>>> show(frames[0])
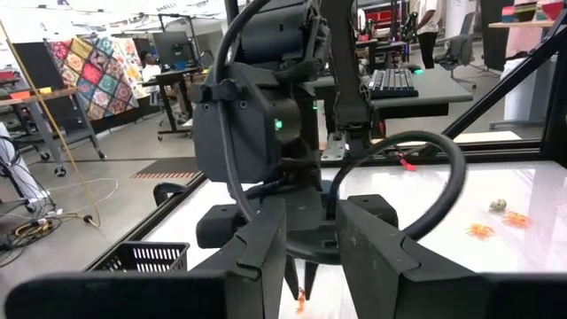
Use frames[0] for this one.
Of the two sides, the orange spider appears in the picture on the right.
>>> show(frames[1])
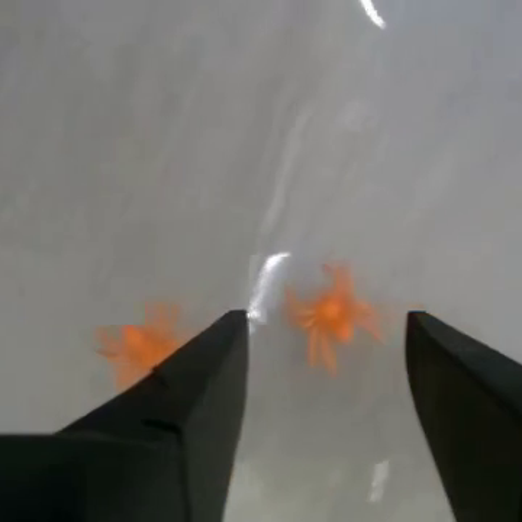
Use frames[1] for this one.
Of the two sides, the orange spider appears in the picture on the left.
